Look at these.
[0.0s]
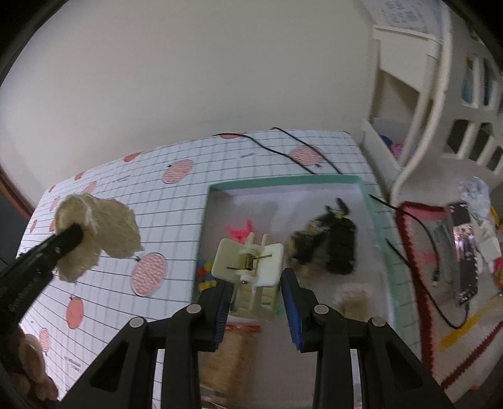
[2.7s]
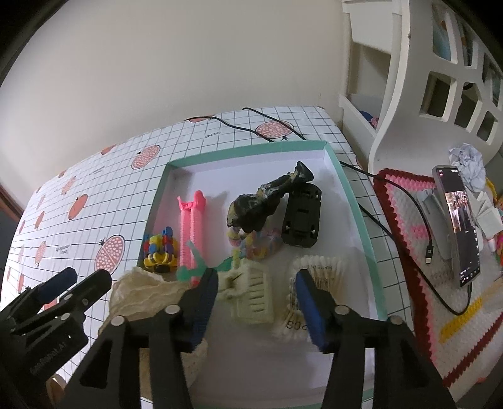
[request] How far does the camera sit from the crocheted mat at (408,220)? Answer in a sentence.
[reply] The range from the camera to the crocheted mat at (408,220) is 20.6 cm.
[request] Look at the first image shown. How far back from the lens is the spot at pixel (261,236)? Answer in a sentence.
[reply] Relative to the camera, the spot at pixel (261,236) sits at a depth of 25.8 cm.
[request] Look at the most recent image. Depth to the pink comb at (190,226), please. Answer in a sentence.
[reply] The distance from the camera to the pink comb at (190,226) is 19.9 cm.
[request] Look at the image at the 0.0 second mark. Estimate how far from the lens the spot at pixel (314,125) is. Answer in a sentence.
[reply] The spot at pixel (314,125) is at a depth of 46.1 cm.
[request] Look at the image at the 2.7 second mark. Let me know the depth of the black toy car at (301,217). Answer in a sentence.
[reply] From the lens, the black toy car at (301,217) is about 18.3 cm away.
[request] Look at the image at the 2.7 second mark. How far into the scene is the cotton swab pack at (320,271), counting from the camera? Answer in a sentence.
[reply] The cotton swab pack at (320,271) appears at a camera distance of 14.9 cm.
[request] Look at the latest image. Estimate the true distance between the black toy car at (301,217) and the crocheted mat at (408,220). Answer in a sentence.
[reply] Going straight from the black toy car at (301,217) to the crocheted mat at (408,220) covers 16.8 cm.
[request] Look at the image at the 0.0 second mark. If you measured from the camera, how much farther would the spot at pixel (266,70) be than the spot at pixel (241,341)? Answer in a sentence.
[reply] Taking the spot at pixel (241,341) as the reference, the spot at pixel (266,70) is farther away by 17.7 cm.
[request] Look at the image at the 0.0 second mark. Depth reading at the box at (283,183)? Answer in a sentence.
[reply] The box at (283,183) is at a depth of 28.2 cm.
